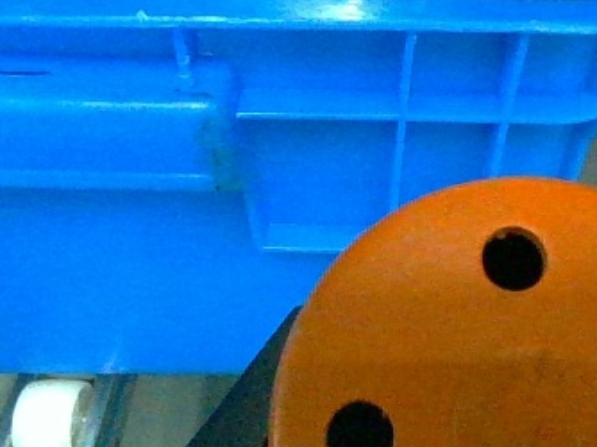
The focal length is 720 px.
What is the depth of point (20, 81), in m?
0.152
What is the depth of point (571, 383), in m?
0.063
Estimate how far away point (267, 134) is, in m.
0.171
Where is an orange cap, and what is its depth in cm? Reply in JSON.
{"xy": [542, 408], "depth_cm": 6.3}
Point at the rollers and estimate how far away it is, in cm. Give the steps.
Location: (49, 444)
Edge pixels: (14, 417), (81, 422)
Span in pixels = √((81 - 14)² + (422 - 417)²) = 67 px
Physical span ≈ 2.5 cm
Depth = focal length × physical span / span in pixels = 720 × 2.5 / 67 = 26.9 cm
